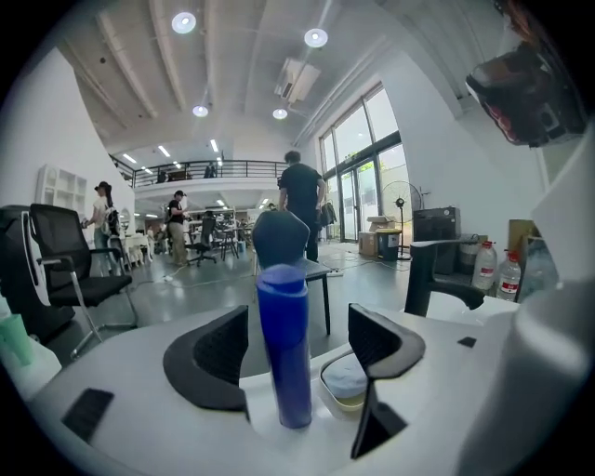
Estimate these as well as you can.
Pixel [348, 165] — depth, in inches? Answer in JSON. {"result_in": 154.0}
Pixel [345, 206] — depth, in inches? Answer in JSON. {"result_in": 175.9}
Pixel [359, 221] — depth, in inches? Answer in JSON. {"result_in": 155.7}
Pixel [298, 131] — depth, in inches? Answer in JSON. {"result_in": 216.9}
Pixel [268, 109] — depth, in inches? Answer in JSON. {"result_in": 174.1}
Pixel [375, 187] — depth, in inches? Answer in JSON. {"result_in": 129.6}
